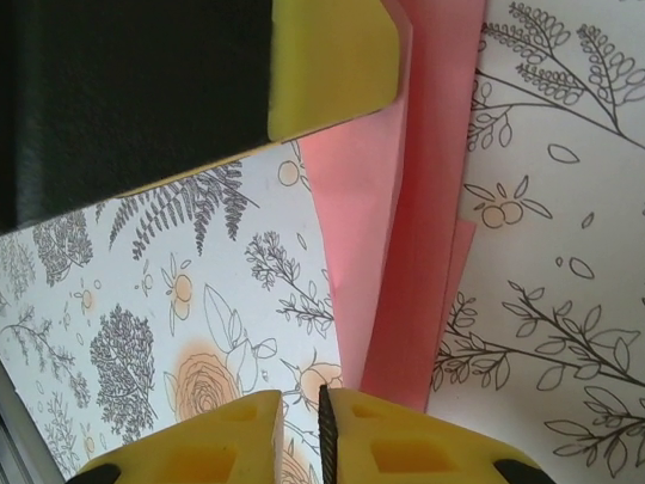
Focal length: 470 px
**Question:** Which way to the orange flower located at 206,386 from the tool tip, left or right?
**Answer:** left

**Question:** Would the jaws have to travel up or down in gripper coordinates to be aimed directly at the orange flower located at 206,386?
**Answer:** down

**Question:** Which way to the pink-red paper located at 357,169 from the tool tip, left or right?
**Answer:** right

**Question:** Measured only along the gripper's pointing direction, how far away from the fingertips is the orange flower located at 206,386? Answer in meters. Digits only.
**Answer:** 0.062

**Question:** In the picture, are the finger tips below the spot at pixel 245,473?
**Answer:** no

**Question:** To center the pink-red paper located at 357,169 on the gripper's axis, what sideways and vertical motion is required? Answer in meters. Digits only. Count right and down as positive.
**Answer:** 0.015, -0.035

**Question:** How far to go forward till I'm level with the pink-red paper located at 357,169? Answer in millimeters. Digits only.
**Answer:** 47

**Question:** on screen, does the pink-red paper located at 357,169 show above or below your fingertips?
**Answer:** above

